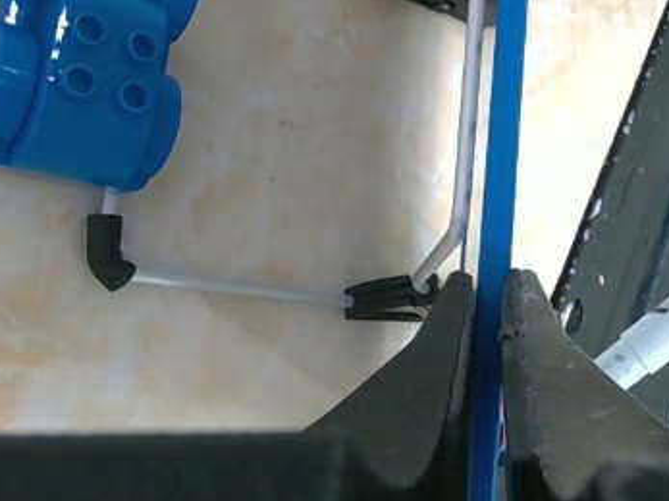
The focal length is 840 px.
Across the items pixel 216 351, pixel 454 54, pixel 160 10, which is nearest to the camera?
pixel 160 10

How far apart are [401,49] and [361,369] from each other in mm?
142

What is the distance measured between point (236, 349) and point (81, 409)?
0.056 m

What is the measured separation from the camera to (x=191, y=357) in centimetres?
31.0

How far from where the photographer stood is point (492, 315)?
0.125 metres

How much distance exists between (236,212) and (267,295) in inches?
1.30

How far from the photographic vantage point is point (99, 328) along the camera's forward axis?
0.293 meters

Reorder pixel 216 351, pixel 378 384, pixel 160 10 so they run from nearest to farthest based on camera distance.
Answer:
1. pixel 378 384
2. pixel 160 10
3. pixel 216 351

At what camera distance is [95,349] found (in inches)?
11.51

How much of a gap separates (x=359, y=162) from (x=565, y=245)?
0.139 m

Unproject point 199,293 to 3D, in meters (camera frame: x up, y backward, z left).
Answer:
(-0.015, -0.313, 0.046)

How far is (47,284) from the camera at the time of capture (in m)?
0.284

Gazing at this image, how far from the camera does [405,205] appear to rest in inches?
14.53

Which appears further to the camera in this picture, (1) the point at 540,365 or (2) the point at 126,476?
(1) the point at 540,365

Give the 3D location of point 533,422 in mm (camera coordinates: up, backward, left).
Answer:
(-17, -81, -19)

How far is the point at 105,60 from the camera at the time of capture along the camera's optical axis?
258 mm

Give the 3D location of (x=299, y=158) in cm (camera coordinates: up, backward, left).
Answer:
(3.7, -34.0, 1.3)

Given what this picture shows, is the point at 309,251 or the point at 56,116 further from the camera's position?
the point at 309,251

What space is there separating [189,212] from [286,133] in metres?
0.051

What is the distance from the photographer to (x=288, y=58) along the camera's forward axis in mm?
339

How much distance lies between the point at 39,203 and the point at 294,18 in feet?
0.402

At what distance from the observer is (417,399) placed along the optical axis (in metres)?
0.089

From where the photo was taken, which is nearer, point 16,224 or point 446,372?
point 446,372
